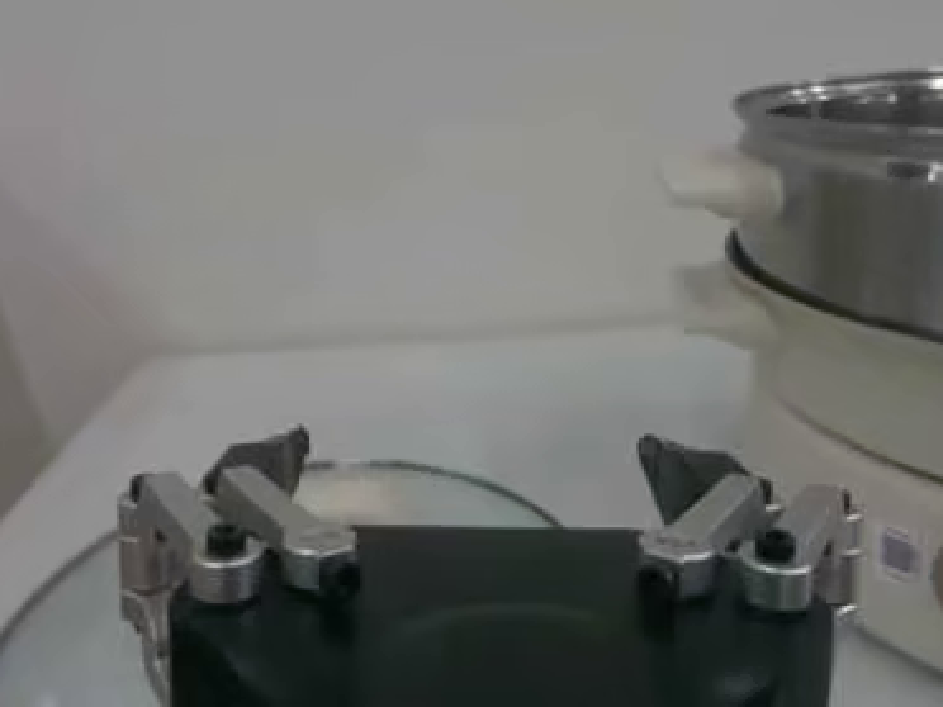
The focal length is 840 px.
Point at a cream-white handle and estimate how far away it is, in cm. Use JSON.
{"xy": [721, 181], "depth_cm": 35.8}
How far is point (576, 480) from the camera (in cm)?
48.3
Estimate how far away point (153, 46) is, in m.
0.69
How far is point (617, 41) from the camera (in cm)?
67.5
